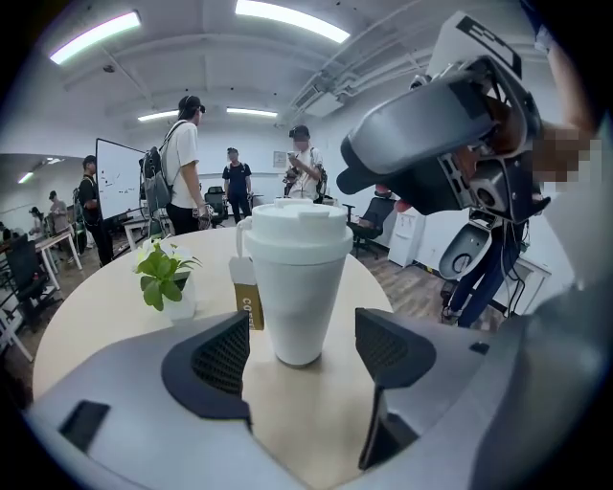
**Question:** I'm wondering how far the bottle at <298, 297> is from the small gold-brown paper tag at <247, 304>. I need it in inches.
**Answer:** 2.8 inches

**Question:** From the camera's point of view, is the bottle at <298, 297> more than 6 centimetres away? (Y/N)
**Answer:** Y

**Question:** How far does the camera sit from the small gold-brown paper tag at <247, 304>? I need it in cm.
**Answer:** 13.8 centimetres

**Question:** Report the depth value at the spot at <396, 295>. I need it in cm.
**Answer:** 134.6 centimetres

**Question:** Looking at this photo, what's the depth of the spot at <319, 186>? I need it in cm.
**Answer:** 161.7 centimetres

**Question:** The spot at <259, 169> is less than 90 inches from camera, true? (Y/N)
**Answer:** N

